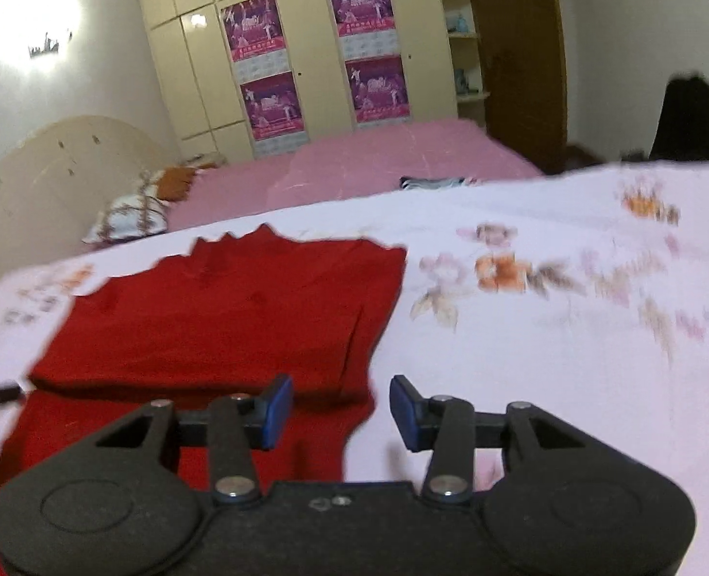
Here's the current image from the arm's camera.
Depth order question: does the spot at pixel x=52, y=137 come after the spot at pixel x=371, y=315 going away from the camera? Write 1 for yes and 0 for no. -> 1
Which is the more distant of the spot at pixel x=468, y=440 and the spot at pixel x=75, y=292? Use a full sentence. -> Of the spot at pixel x=468, y=440 and the spot at pixel x=75, y=292, the one sitting further away is the spot at pixel x=75, y=292.
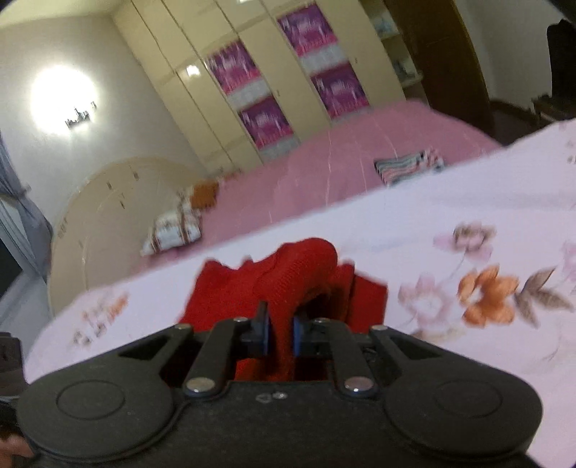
Depth order question: does the spot at pixel x=490, y=100 come after the spot at pixel x=382, y=344 going away from the camera? Write 1 for yes and 0 for no. -> 1
Which is the more distant of the spot at pixel x=504, y=204 and the spot at pixel x=68, y=187? Use a full sentence. -> Of the spot at pixel x=504, y=204 and the spot at pixel x=68, y=187, the one sitting further away is the spot at pixel x=68, y=187.
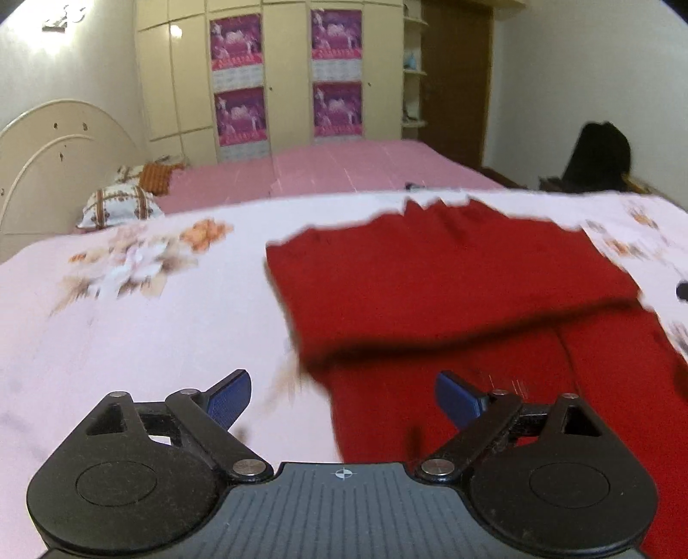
Depth order question: does the spot at pixel x=262, y=351 come after the spot at pixel x=535, y=168 going away from the camera? Write 1 for yes and 0 for no. -> 0
Which is the more distant of the spot at pixel x=517, y=89 and the spot at pixel x=271, y=74? Use a full sentence. -> Of the spot at pixel x=517, y=89 and the spot at pixel x=271, y=74, the one sitting further away is the spot at pixel x=517, y=89.
